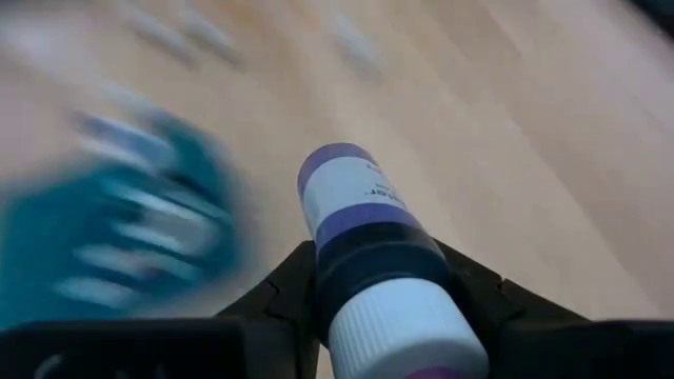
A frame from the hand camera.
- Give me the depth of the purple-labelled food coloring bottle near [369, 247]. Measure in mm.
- approx. 74 mm
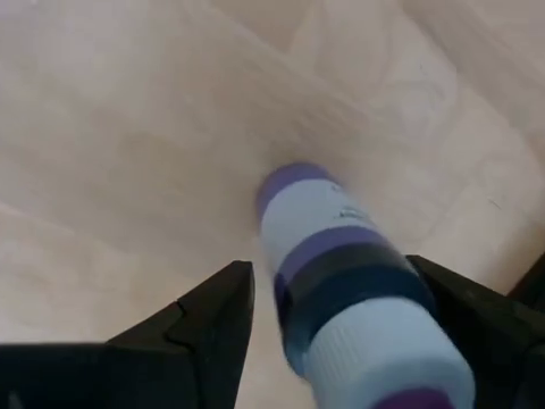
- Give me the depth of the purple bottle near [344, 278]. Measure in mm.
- approx. 75 mm
